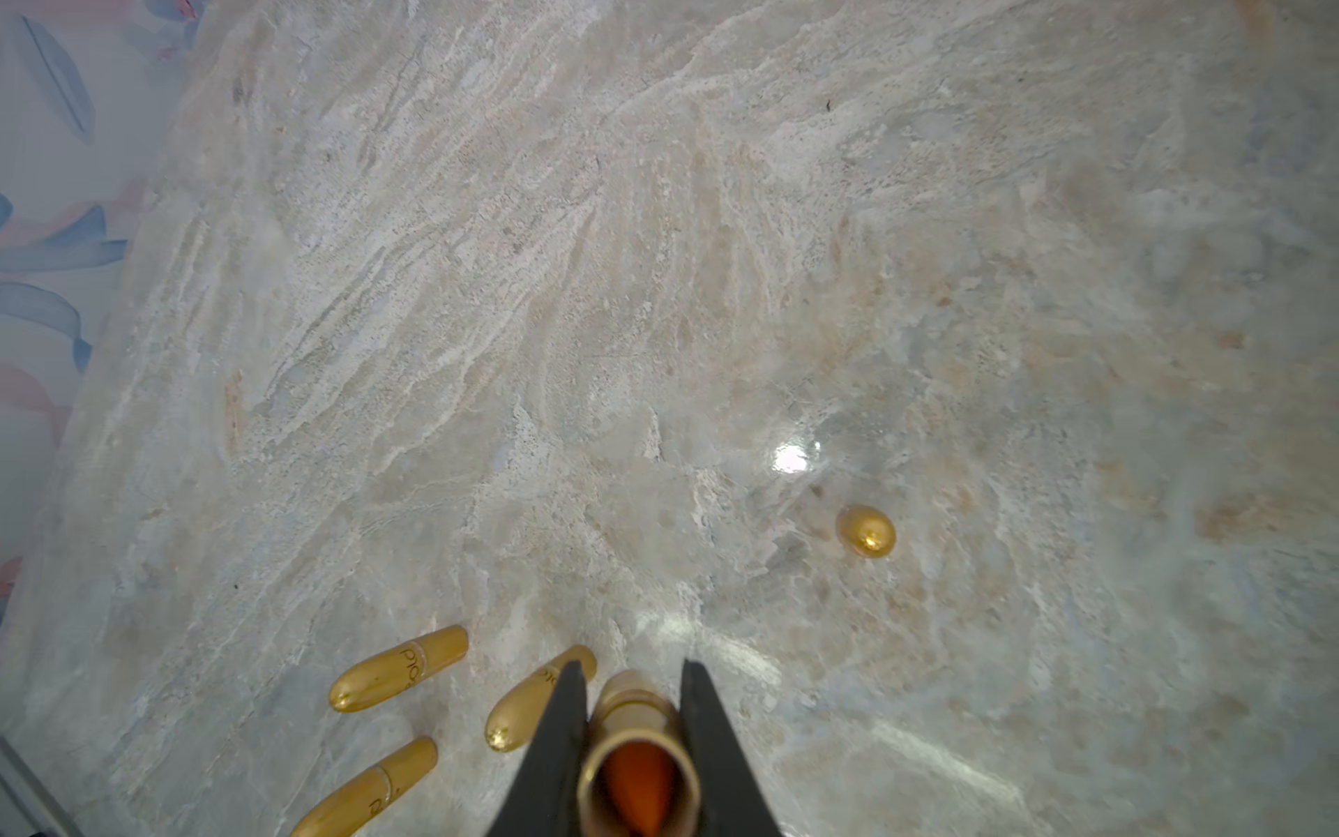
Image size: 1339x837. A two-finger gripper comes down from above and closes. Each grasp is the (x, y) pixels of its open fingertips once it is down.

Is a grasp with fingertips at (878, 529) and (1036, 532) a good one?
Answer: No

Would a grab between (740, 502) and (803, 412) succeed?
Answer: No

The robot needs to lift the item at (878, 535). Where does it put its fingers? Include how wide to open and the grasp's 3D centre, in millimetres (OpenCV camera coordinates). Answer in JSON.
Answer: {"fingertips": [[842, 572], [882, 483]], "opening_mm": 39, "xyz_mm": [94, 43, 199]}

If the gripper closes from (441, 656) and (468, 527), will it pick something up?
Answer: No

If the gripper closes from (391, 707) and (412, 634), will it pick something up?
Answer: Yes

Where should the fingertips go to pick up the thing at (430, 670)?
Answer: [[389, 623], [411, 715]]

